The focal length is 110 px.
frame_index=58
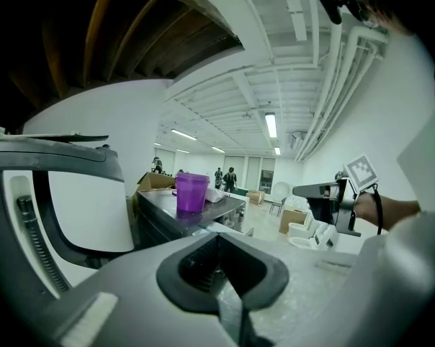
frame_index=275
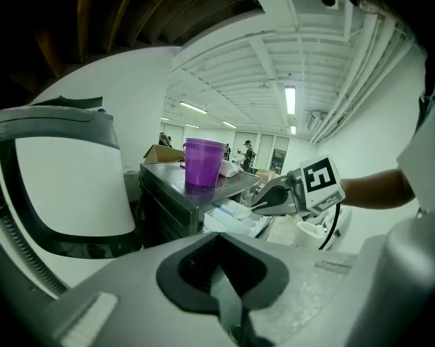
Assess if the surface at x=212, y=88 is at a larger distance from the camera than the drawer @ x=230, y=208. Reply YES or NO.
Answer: YES
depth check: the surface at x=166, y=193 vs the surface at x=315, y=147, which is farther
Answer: surface at x=315, y=147
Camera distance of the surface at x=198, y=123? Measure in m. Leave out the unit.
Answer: 4.70
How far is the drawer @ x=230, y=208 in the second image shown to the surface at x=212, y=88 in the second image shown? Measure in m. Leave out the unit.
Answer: 3.26
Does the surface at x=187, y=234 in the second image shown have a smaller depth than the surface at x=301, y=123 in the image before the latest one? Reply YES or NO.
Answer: YES
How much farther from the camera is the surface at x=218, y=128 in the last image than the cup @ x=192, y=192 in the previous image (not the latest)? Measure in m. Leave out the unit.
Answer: 4.41
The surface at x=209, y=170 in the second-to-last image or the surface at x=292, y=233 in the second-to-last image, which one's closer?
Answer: surface at x=292, y=233 in the second-to-last image
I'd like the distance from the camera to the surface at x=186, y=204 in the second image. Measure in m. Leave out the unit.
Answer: 0.29
